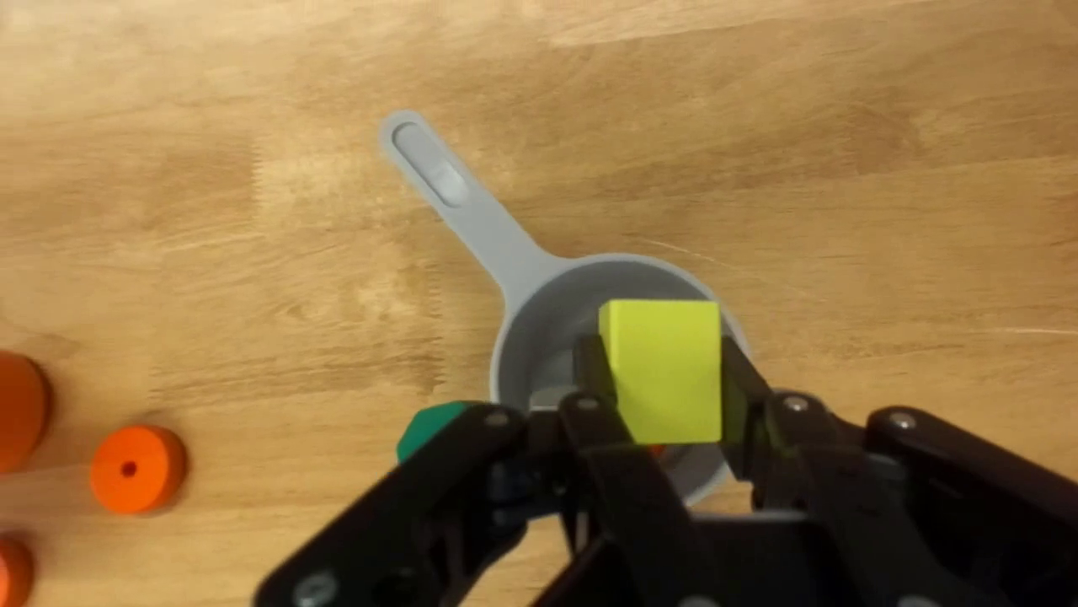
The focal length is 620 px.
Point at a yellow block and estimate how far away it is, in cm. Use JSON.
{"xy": [660, 334], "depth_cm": 15.3}
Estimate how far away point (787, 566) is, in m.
0.09
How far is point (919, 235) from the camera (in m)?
0.26
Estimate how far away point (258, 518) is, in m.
0.26
